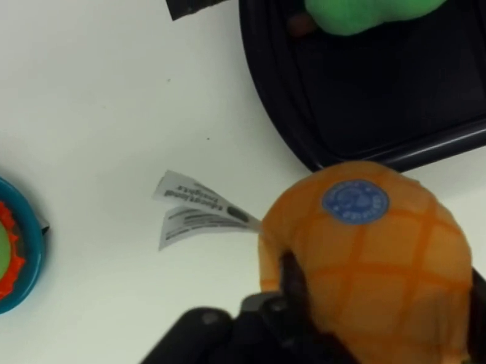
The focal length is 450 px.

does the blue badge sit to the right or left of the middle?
right

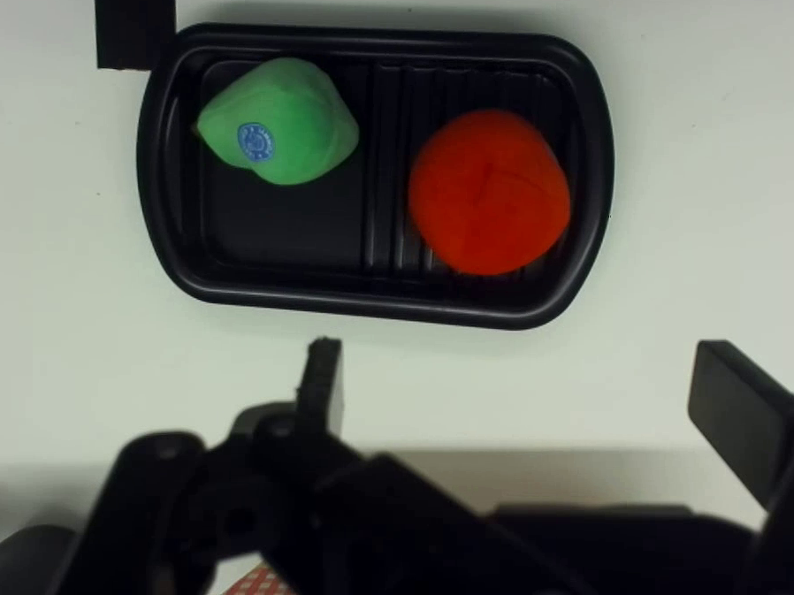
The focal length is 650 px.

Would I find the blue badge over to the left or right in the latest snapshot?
left

